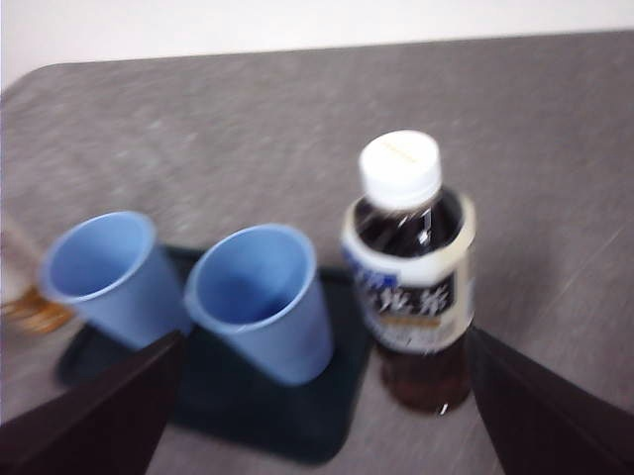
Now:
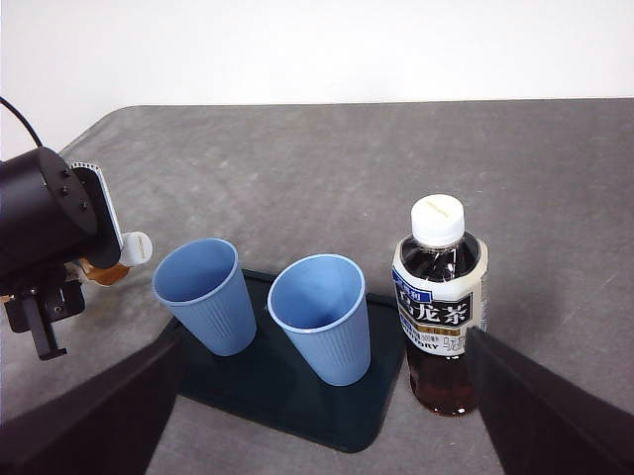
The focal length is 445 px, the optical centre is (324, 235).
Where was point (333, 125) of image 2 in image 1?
[283, 74]
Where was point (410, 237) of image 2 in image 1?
[364, 196]
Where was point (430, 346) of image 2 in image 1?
[401, 341]
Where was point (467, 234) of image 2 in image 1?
[445, 187]
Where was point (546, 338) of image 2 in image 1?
[540, 313]
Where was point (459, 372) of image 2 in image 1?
[442, 365]
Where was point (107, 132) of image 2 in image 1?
[23, 95]
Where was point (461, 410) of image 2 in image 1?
[445, 406]
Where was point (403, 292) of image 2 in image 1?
[361, 273]
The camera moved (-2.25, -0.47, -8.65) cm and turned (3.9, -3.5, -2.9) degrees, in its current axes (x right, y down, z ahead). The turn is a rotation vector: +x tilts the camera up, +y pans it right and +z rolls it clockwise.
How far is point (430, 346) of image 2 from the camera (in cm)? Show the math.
Same point in image 1: (401, 341)
Lens distortion: small
Without the rotation = (401, 341) rotated by (-3.9, 3.5, 2.9) degrees = (425, 380)
Disparity in y = 380 - 346 = 34 px
Pixels from centre = 380 - 235 = 145 px
Depth = (focal length · move down - pixels from centre · move ahead) / disparity = (445 · (-0.47) - 145 · (-8.65)) / 34 = (-209.15 - (-1254.25)) / 34 = 1045.1 / 34 = 30.7 cm
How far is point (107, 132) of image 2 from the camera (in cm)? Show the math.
Same point in image 1: (23, 95)
Lens distortion: small
Without the rotation = (23, 95) rotated by (-3.9, 3.5, 2.9) degrees = (73, 119)
Disparity in x = 73 - 107 = -34 px
Pixels from centre = 73 - 324 = -251 px
Depth = (focal length · move right - pixels from centre · move ahead) / disparity = (445 · (-2.25) - (-251) · (-8.65)) / (-34) = (-1001.25 - 2171.15) / (-34) = -3172.4 / (-34) = 93.3 cm
